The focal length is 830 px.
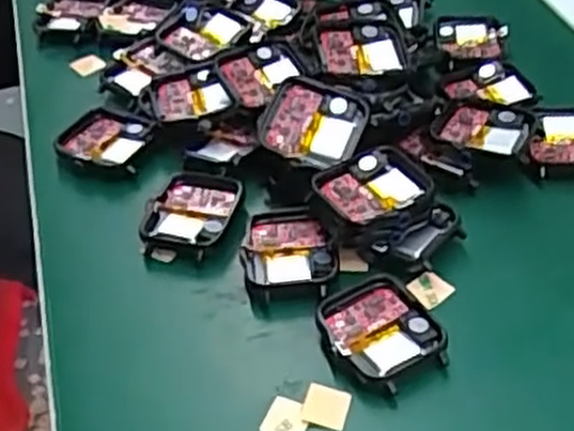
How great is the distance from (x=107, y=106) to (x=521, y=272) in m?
0.221

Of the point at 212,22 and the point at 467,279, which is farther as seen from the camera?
the point at 212,22

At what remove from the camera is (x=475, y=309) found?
12.47 inches

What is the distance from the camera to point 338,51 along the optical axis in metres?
0.383

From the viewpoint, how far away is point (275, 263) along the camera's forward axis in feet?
1.088

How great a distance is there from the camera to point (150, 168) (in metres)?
0.389

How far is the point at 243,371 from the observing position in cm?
30.4

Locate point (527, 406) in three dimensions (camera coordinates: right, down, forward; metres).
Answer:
(0.084, 0.067, 0.283)

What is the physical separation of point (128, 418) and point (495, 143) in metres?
0.193

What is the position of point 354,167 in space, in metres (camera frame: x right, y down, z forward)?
(0.028, -0.020, 0.339)

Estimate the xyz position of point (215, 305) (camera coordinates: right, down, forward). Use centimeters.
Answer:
(-2.8, 3.6, 33.1)

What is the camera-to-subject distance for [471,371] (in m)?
0.293

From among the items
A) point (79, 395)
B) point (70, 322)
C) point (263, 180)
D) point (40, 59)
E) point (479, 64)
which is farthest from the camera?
point (40, 59)

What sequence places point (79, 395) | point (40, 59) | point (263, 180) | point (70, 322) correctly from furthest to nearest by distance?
point (40, 59)
point (263, 180)
point (70, 322)
point (79, 395)

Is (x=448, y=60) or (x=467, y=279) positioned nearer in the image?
(x=467, y=279)

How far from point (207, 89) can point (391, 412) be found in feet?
0.625

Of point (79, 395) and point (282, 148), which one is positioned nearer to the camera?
point (79, 395)

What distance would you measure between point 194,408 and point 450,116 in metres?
0.174

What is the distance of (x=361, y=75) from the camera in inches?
14.78

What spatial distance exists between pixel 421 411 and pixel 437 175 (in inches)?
4.53

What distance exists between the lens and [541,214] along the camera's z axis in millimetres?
352

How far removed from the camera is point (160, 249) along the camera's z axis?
0.347m

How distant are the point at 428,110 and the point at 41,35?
0.237 metres
